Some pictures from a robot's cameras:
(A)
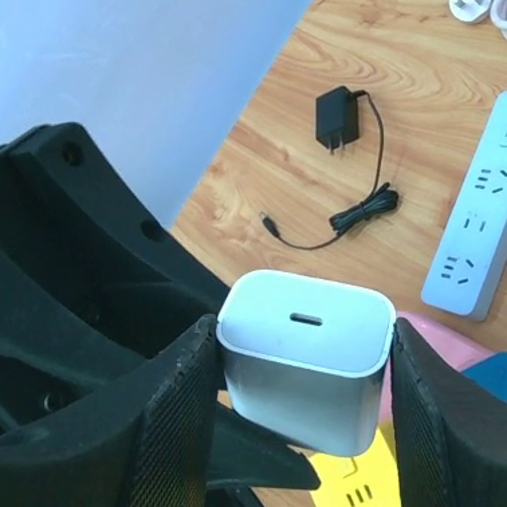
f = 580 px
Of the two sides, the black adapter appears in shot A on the right.
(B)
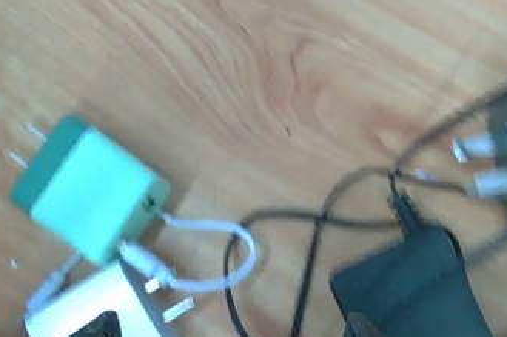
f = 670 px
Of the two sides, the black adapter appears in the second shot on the right.
